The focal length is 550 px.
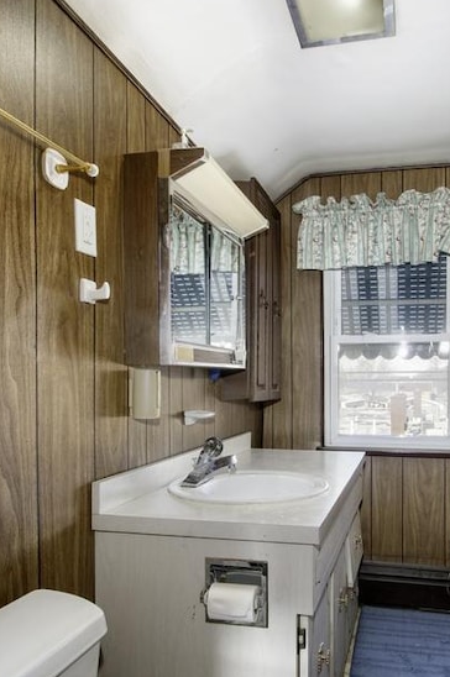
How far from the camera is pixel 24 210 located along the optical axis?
4.40 feet

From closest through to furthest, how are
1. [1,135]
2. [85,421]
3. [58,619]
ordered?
[58,619] < [1,135] < [85,421]

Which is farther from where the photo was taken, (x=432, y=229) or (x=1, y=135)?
(x=432, y=229)

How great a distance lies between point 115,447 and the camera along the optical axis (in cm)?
165

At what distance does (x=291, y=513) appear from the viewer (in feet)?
4.71

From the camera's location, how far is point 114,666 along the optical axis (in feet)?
4.76

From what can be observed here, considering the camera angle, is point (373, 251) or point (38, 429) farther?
point (373, 251)

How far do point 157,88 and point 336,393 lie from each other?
1.85 metres

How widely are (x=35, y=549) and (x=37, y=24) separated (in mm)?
1223

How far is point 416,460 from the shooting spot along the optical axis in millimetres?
2889

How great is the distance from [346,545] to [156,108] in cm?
168

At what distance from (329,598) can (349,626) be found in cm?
71

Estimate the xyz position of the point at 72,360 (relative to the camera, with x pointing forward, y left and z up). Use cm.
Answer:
(147, 39, -6)

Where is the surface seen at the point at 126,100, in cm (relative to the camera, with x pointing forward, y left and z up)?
(181, 29, 72)

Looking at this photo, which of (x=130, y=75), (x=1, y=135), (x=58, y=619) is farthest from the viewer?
(x=130, y=75)

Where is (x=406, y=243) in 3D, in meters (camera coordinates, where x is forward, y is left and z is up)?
(2.93, -0.98, 0.50)

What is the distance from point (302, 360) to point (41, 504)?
205 centimetres

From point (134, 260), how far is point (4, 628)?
3.52 feet

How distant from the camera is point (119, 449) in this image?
5.48 feet

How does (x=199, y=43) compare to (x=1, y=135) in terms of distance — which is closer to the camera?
(x=1, y=135)

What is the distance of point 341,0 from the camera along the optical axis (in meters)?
1.76

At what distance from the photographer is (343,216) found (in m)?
3.06

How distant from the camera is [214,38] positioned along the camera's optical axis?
73.5 inches
